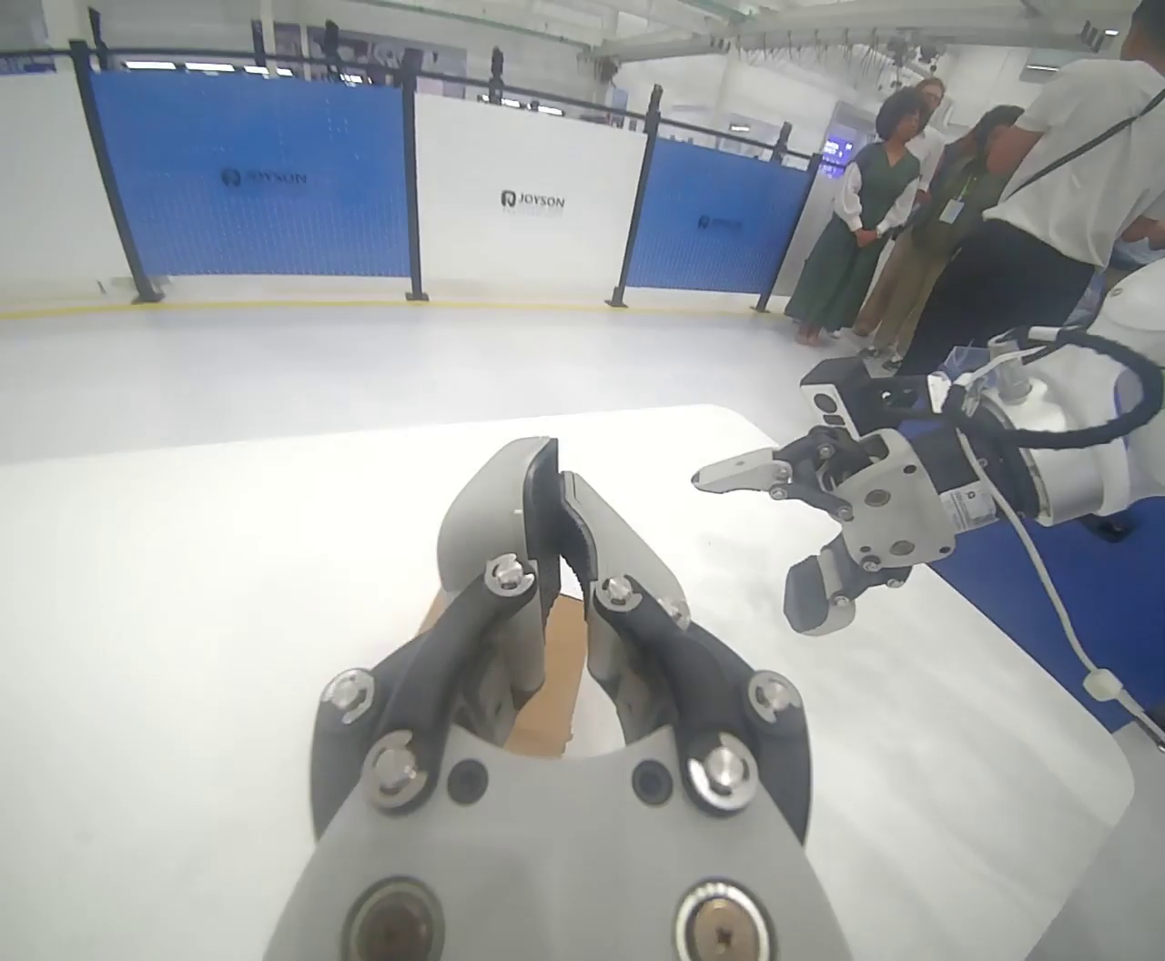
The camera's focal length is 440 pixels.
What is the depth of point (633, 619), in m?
0.082
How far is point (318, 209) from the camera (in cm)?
235.4
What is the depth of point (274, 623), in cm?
30.9
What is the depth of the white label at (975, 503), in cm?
19.7
